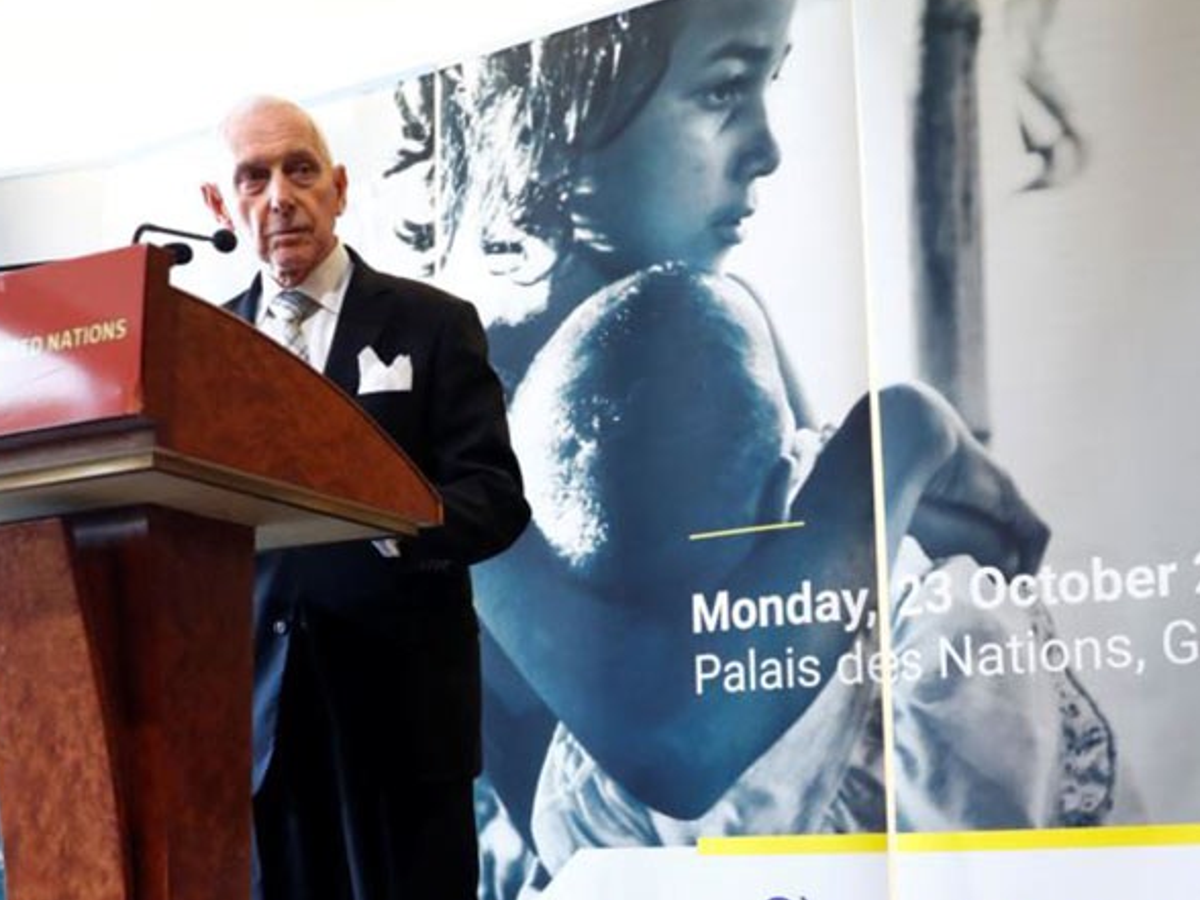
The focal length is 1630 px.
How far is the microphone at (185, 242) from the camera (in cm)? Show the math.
Edges: (130, 240), (237, 248)
True size parallel to the image plane ≈ 10.9 cm
Size in the image = √((237 − 130)² + (248 − 240)²) = 107 px
Depth = focal length × true size / size in the image = 1630 × 10.9 / 107 = 166.0 cm
